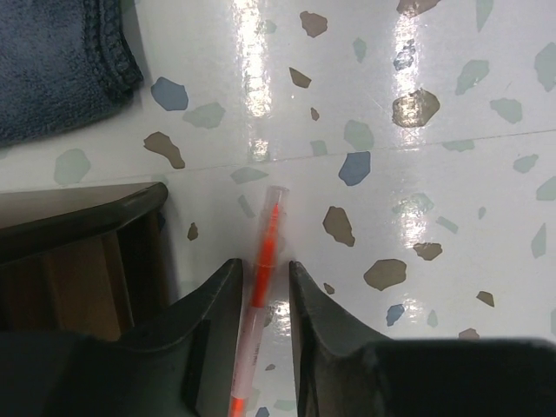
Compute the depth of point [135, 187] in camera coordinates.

Approximately 13.5 centimetres.

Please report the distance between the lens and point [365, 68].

13.3 centimetres from the camera.

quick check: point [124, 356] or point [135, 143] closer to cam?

It's point [124, 356].

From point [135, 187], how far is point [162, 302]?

~5.2 centimetres

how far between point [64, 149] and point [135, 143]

roughly 3.1 centimetres

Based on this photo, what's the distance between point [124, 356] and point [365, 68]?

I'd say 12.9 centimetres.

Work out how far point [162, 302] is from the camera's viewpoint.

I'd say 14.8 centimetres.

